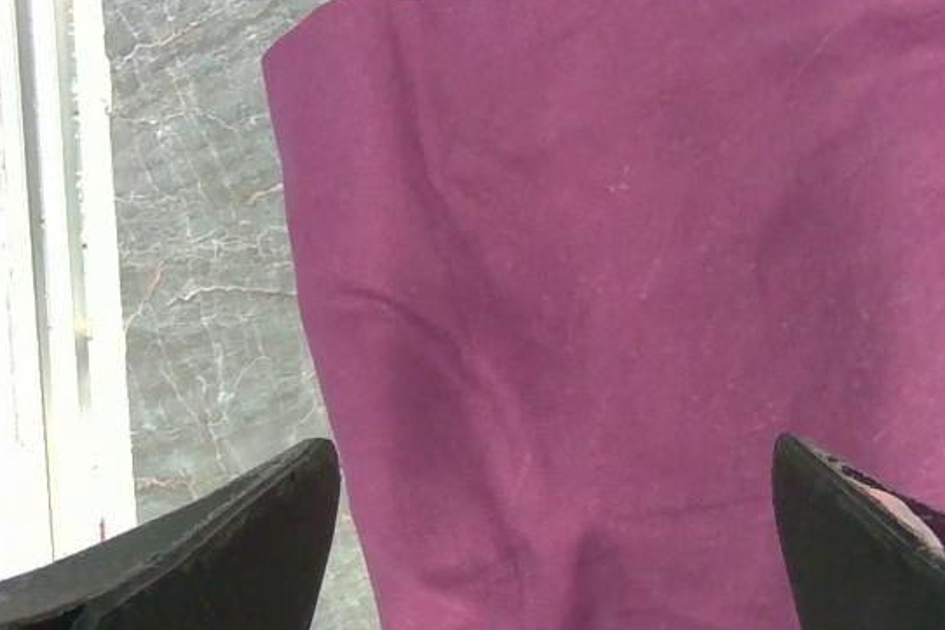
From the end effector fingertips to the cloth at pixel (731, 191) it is 12.3 cm.
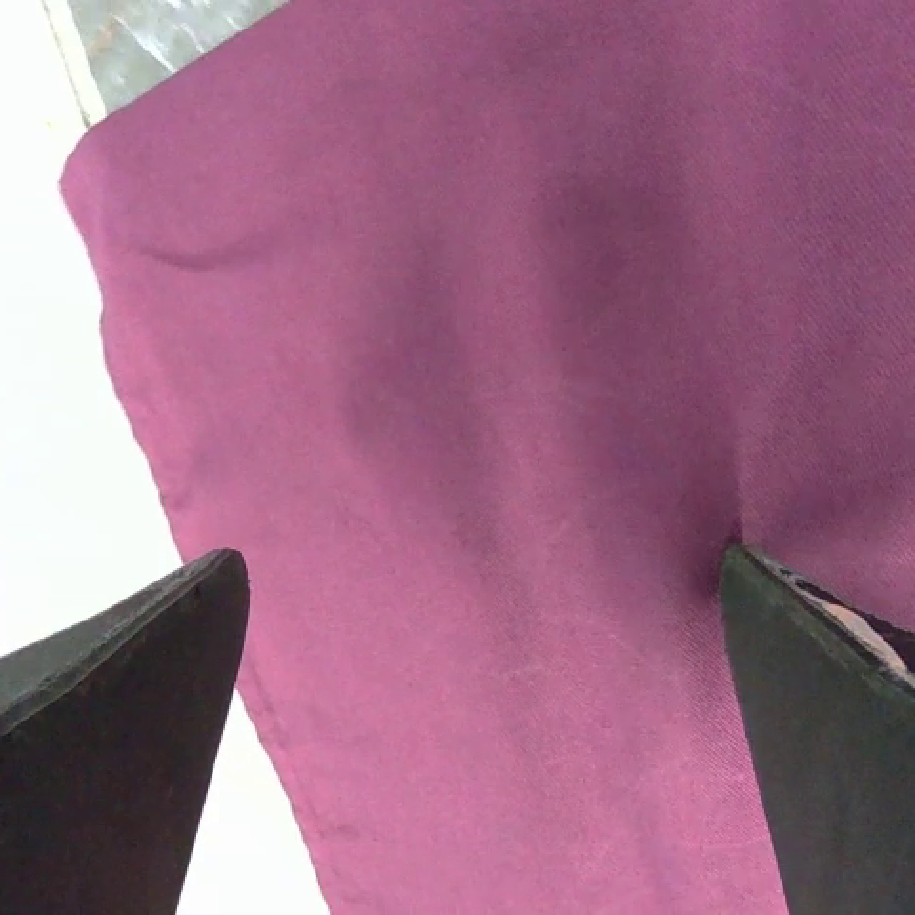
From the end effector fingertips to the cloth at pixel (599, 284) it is 5.3 cm.
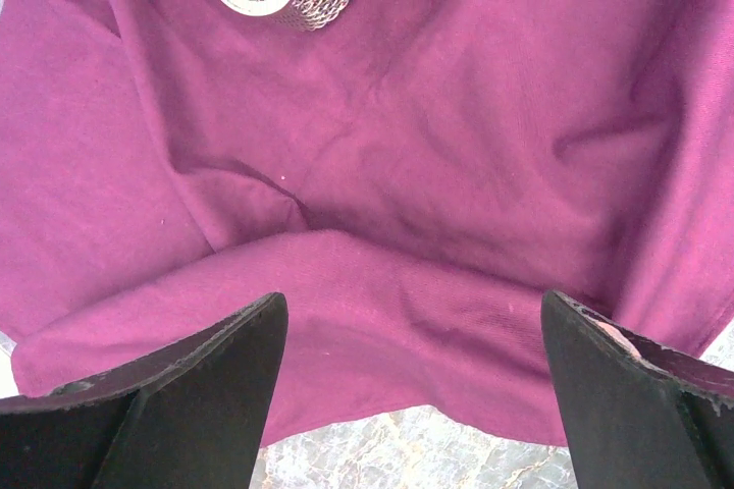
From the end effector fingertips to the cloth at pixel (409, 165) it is 15.2 cm.
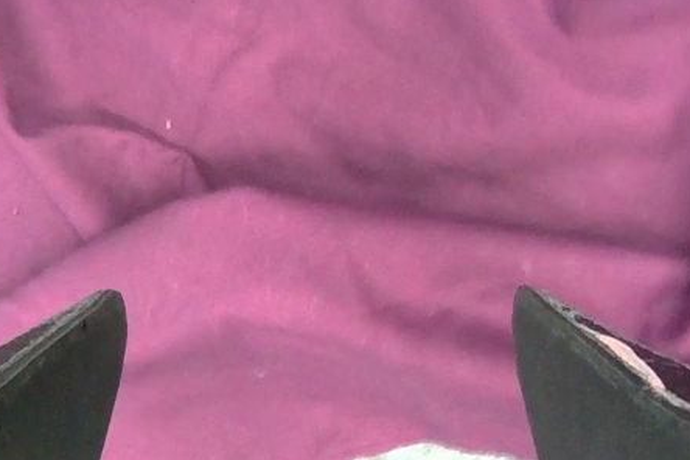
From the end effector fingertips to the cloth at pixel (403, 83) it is 15.5 cm.
